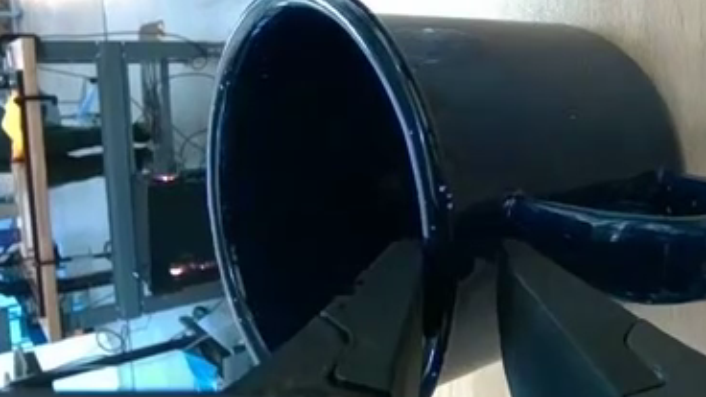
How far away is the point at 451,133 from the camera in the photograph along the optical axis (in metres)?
0.113

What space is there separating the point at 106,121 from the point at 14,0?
2299mm

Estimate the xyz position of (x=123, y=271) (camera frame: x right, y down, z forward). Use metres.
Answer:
(-0.955, 0.303, 2.734)

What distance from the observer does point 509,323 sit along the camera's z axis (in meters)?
0.092

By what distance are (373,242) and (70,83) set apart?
10.930 ft

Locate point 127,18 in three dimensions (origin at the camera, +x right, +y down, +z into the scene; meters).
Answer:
(-1.413, -1.143, 4.004)

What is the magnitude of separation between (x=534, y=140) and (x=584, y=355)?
0.063 m

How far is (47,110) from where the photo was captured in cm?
304.2

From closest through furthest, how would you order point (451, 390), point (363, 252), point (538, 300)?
1. point (538, 300)
2. point (363, 252)
3. point (451, 390)

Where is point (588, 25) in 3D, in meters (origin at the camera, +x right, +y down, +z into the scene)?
(0.061, -0.045, 0.154)

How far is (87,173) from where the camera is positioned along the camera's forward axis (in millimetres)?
3302

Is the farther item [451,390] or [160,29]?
[160,29]

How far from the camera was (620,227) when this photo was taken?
99 millimetres

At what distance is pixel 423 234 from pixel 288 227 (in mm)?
83

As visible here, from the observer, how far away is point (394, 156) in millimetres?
183

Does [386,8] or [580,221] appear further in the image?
[386,8]

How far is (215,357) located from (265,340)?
126.50 inches

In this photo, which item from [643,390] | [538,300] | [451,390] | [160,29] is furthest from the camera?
[160,29]

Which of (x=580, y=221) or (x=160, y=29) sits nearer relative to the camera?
(x=580, y=221)

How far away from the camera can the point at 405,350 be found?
6.8 centimetres

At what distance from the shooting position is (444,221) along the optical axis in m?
0.106

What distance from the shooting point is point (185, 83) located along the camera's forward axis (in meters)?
3.104

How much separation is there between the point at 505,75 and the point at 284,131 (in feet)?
0.237
